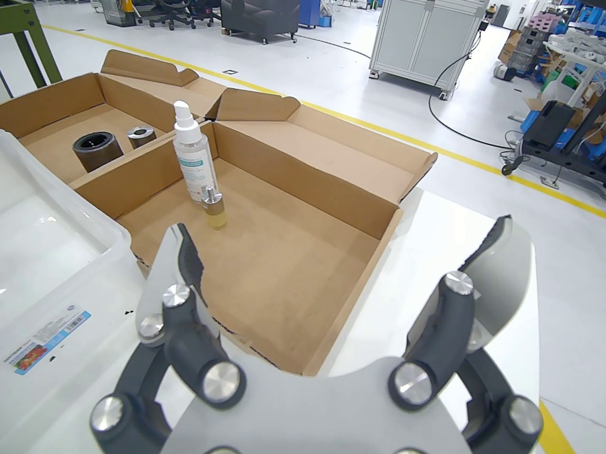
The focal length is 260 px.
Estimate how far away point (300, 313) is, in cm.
27.9
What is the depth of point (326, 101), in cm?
220.6
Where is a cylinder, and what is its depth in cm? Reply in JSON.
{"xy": [98, 147], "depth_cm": 32.5}
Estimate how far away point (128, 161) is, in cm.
32.0
